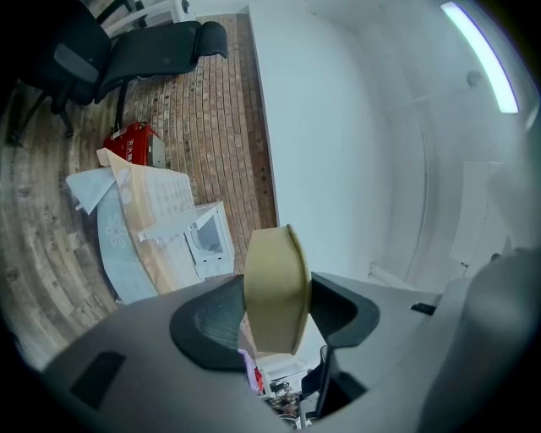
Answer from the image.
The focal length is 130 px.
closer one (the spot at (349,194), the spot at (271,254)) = The spot at (271,254)
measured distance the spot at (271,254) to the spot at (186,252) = 86 centimetres
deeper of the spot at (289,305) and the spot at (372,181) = The spot at (372,181)
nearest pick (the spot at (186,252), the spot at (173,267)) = The spot at (173,267)
